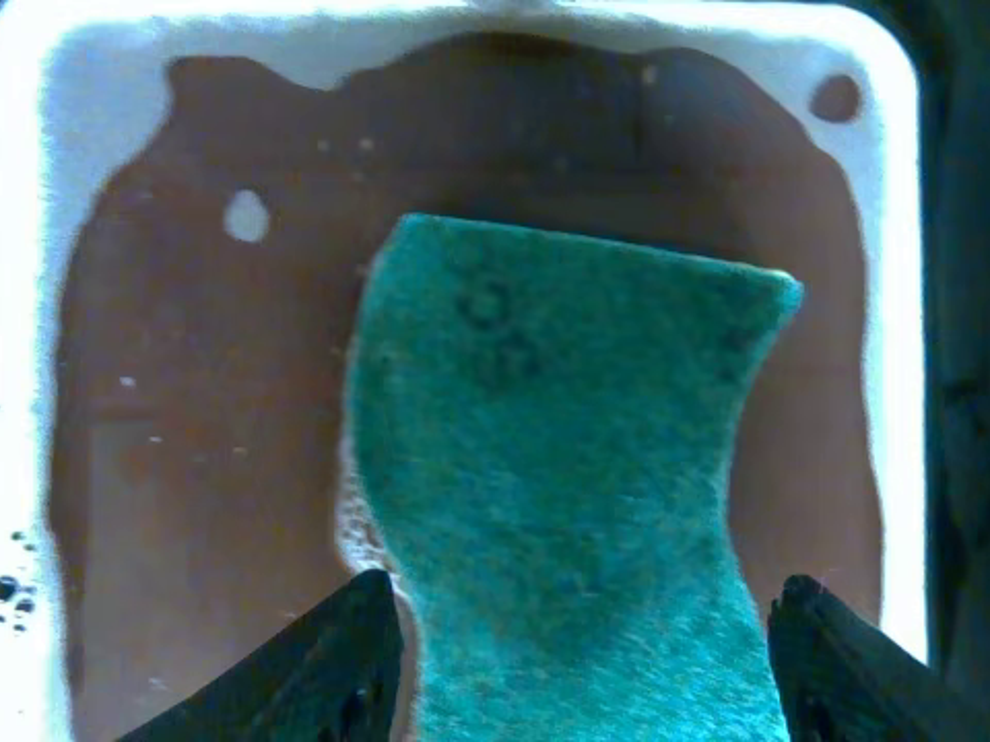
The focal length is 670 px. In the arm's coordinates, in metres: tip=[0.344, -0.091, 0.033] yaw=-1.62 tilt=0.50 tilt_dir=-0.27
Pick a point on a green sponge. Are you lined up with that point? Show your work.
Green sponge: pixel (562, 475)
Going straight down, the gripper lands at: (571, 585)
Offset right in the image ~ -0.002 m
Offset up in the image ~ 0.018 m
Image right, in the arm's axes = (cos(yaw), sin(yaw)) = (cos(-1.62), sin(-1.62)) = (-0.049, -0.999)
Image up, in the arm's axes = (-sin(yaw), cos(yaw)) = (0.999, -0.049)
Move = offset right * image right + offset up * image up = -0.002 * (-0.049, -0.999) + 0.018 * (0.999, -0.049) = (0.018, 0.001) m
Goal = tip + move = (0.344, -0.091) + (0.018, 0.001) = (0.362, -0.090) m
Length of the move = sqrt(0.018**2 + 0.001**2) = 0.018 m
Lined up (within 0.02 m)? 0.018 < 0.02, so yes
